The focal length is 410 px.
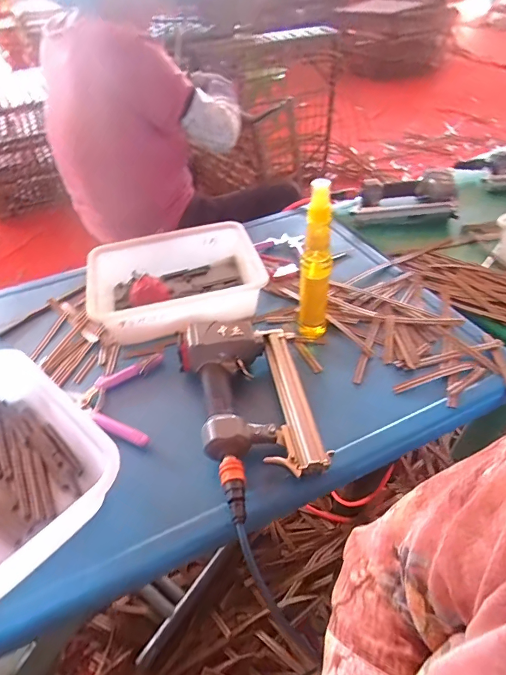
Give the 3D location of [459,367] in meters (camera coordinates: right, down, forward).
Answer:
(0.284, 0.041, 0.569)

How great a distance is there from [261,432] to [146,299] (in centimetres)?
29.9

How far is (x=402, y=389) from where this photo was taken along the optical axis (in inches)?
21.42

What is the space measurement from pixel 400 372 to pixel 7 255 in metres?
1.677

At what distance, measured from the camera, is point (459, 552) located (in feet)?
0.794

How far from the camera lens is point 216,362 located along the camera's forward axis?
542 mm

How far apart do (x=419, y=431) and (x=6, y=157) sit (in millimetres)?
2031

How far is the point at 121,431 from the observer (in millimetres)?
507

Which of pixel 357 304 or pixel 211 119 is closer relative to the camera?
pixel 357 304

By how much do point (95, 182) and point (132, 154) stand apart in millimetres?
119

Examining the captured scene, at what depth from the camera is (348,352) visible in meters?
0.603

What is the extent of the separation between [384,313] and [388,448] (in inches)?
9.37

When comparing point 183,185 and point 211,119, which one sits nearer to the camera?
point 211,119

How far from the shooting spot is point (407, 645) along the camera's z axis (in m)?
0.286

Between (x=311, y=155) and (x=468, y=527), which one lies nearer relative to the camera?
(x=468, y=527)

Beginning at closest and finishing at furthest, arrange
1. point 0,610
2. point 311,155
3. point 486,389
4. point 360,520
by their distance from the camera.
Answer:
1. point 0,610
2. point 486,389
3. point 360,520
4. point 311,155

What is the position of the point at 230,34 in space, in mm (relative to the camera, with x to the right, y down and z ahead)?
(-106, -1460, 1993)

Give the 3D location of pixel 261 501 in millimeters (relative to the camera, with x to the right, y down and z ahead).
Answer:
(10, 179, 451)

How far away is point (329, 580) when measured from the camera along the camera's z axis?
2.624 ft

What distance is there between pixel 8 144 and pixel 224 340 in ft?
5.886

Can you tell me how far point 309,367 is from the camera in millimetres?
587

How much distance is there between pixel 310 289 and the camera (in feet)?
1.913

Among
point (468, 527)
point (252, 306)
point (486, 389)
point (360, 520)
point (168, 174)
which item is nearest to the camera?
point (468, 527)
